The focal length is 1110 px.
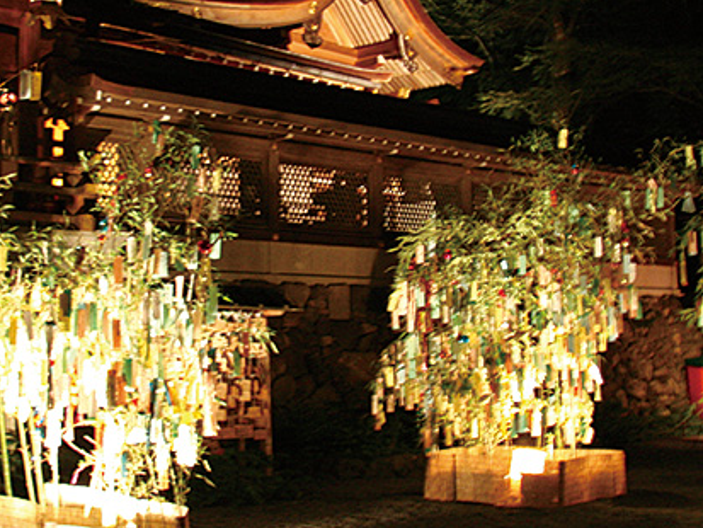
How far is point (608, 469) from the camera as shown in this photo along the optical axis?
1234cm

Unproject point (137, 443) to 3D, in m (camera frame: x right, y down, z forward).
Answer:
(-1.56, 1.30, 8.06)

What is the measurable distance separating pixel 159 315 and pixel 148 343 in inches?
8.2

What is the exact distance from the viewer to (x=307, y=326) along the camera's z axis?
14388mm

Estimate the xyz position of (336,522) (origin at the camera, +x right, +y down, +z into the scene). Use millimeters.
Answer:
(-155, 2418, 10617)

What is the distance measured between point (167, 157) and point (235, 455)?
3526 millimetres

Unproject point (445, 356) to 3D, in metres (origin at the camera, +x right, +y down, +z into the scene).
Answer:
(0.99, 0.99, 12.08)

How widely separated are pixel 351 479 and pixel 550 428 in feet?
8.17

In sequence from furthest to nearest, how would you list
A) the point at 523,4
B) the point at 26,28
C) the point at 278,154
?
the point at 523,4 > the point at 278,154 > the point at 26,28

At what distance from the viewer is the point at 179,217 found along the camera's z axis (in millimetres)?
11724

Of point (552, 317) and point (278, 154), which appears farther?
point (278, 154)

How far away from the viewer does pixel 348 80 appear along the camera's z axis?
62.0ft

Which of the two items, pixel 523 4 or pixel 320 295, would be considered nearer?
pixel 320 295

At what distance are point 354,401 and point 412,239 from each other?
2.77 m

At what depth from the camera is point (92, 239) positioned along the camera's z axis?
33.1 feet

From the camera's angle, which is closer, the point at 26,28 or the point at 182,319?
the point at 182,319

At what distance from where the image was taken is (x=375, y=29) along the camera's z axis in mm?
20042

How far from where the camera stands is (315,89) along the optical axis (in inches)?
567

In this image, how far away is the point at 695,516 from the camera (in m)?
11.1

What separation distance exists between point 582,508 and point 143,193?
5465 millimetres

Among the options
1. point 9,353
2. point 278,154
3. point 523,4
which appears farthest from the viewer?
point 523,4

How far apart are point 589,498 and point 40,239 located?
22.2ft

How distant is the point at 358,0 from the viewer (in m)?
19.7
